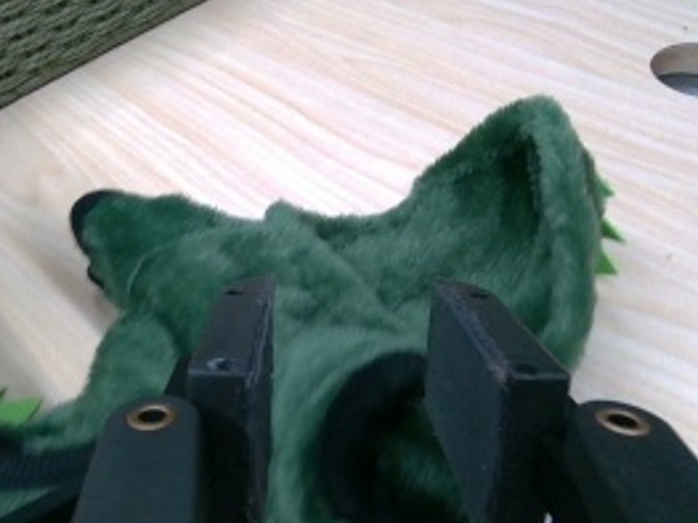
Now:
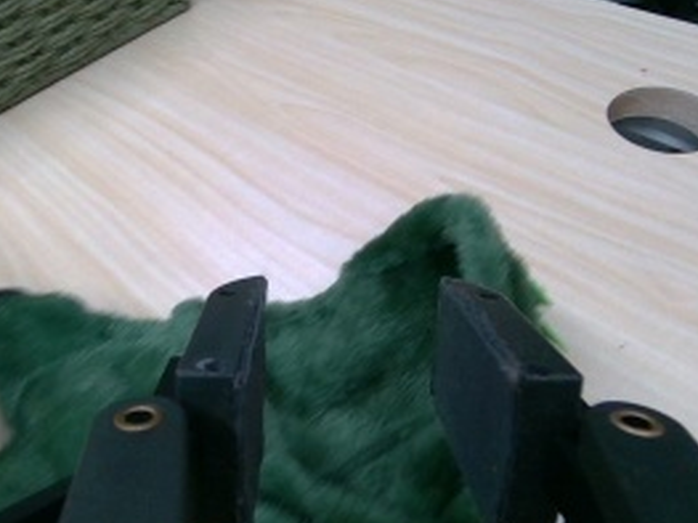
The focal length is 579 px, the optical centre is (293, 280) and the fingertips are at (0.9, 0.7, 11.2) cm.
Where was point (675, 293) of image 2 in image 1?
out of view
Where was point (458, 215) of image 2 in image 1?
[534, 111]
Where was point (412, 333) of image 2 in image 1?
[480, 237]
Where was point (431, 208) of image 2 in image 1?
[506, 113]
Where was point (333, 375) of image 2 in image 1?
[409, 271]
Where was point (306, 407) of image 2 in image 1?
[385, 297]
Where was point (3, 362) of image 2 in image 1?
[121, 244]
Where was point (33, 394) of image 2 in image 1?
[150, 267]
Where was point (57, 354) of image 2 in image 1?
[172, 235]
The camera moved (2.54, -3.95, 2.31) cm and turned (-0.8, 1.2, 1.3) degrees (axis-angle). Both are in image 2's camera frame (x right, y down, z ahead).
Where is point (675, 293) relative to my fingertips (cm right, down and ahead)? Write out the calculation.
Same point in image 1: out of view, so can't triangulate
Depth ≈ 21.5 cm
Right of the camera = (x − centre x) × depth ÷ focal length = (675 − 293) × 21.5 ÷ 579 = 14.2 cm
Down from the camera = (y − centre y) × depth ÷ focal length = (293 − 280) × 21.5 ÷ 579 = 0.5 cm
From the fingertips = (right, down, depth) − fingertips = (14.2, 0.5, 21.5) − (0.9, 0.7, 11.2) = (13.3, -0.2, 10.3) cm
Is that point where the fingertips would close? no
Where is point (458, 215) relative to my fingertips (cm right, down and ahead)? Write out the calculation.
Same point in image 1: (534, 111)
Lens distortion: small
With the camera's turn undone = (534, 111) rotated by (0.8, -1.2, -1.3) degrees = (517, 98)
Parallax in y = 98 − 215 = -117 px
Pixels from centre = 98 − 280 = -182 px
Depth = (focal length × move down − pixels from centre × move ahead) ÷ parallax = (579 × (-3.95) − (-182) × 2.31) ÷ (-117) = (-2287.05 − (-420.42)) ÷ (-117) = -1866.63 ÷ (-117) = 16.0 cm
Right of the camera = (x − centre x) × depth ÷ focal length = (458 − 293) × 16.0 ÷ 579 = 4.6 cm
Down from the camera = (y − centre y) × depth ÷ focal length = (215 − 280) × 16.0 ÷ 579 = -1.8 cm
From the fingertips = (right, down, depth) − fingertips = (4.6, -1.8, 16.0) − (0.9, 0.7, 11.2) = (3.7, -2.5, 4.8) cm
Is that point where the fingertips would close? no
